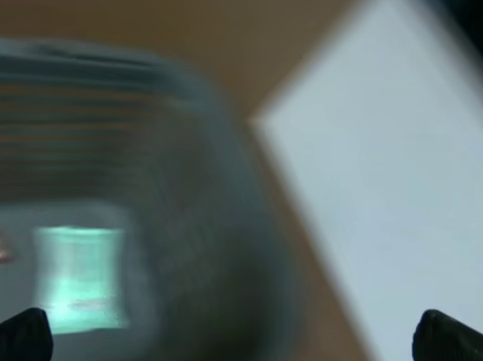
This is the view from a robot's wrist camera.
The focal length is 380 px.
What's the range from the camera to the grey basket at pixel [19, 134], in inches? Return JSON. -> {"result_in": 14.7}
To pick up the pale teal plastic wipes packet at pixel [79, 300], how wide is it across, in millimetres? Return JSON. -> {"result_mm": 91}
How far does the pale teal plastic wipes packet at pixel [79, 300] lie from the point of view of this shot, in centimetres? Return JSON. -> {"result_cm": 45.8}
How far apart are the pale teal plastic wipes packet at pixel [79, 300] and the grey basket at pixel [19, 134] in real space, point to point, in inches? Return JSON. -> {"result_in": 8.1}
